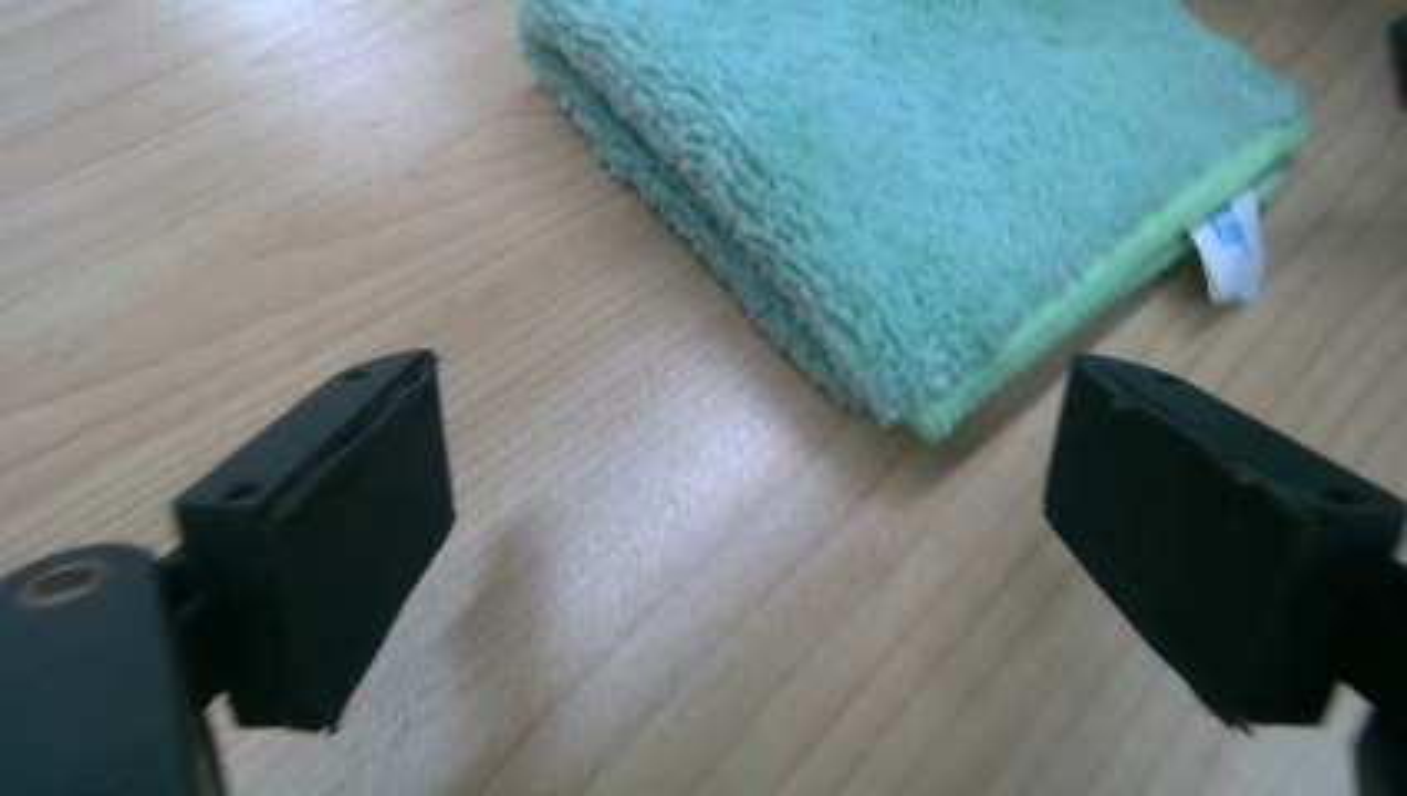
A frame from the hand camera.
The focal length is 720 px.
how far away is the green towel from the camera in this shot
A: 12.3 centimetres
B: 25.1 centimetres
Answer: A: 12.3 centimetres
